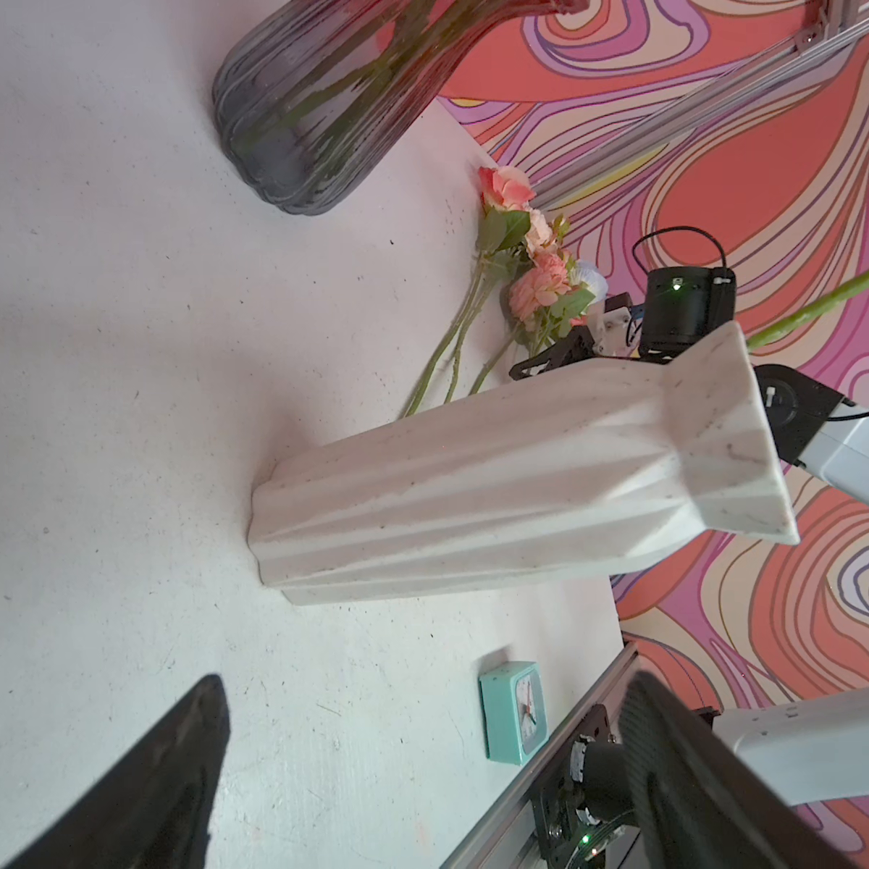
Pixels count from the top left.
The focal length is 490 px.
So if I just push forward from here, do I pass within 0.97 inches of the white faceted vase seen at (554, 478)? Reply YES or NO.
NO

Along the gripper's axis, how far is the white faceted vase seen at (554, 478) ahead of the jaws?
Estimated 8.2 centimeters.

